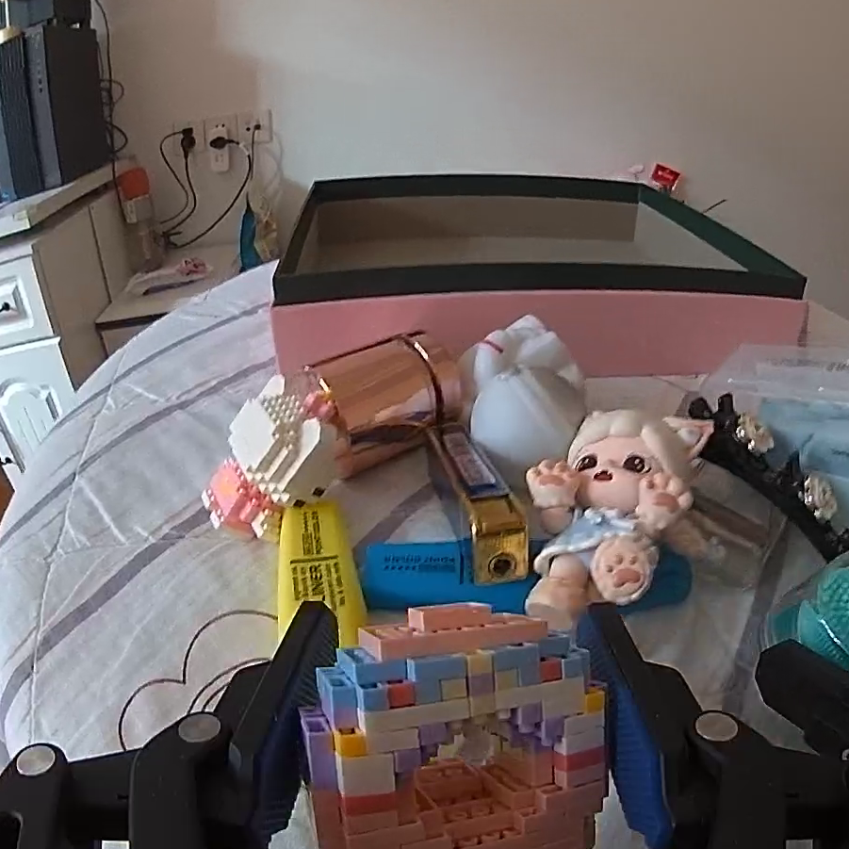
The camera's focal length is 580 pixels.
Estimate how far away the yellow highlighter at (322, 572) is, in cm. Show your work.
True span ≈ 2.3 cm
Opposite edges: (278, 572), (356, 572)
Span in pixels = 356 - 278 = 78 px
Depth = focal length × true span / span in pixels = 580 × 2.3 / 78 = 17.1 cm
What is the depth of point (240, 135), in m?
1.170
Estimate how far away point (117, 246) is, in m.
1.104
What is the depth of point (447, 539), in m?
0.192
